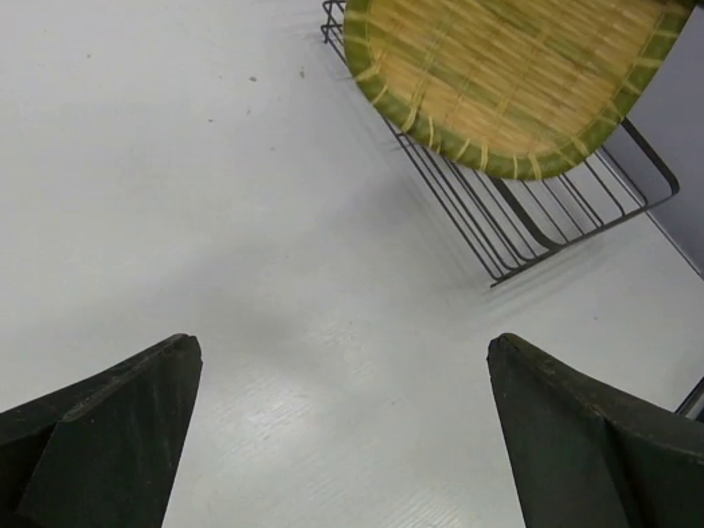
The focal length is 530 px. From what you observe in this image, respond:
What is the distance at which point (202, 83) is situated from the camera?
544 millimetres

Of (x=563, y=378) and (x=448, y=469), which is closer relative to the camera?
(x=563, y=378)

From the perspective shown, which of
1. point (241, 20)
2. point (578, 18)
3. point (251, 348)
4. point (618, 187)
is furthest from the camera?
point (618, 187)

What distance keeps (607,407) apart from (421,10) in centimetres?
25.2

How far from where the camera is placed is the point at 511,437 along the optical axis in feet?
0.42

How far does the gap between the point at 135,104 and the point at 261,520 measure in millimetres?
384

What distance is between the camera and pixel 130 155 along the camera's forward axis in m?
0.47

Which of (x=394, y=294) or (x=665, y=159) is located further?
(x=665, y=159)

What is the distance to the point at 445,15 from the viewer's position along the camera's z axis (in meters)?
0.28

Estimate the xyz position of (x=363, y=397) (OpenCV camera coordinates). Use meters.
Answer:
(0.009, 0.110, 0.431)

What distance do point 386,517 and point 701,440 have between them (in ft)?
1.18

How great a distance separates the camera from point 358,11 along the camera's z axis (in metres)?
0.27

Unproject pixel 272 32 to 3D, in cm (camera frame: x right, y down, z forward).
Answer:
(-9.3, -26.9, 62.2)

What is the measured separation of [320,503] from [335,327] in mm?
143

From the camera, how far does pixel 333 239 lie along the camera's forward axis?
0.50m

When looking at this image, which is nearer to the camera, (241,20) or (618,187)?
(241,20)

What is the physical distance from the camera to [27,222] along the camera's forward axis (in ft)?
1.34

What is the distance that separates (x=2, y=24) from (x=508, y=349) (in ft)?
1.85

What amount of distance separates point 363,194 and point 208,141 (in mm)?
159

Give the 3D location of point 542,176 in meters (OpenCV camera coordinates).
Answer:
(0.110, -0.050, 0.303)

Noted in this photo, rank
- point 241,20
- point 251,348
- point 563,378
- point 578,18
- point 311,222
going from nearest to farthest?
point 563,378 → point 578,18 → point 251,348 → point 311,222 → point 241,20

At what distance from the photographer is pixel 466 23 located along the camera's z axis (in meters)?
0.29

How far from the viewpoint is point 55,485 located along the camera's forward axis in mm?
81
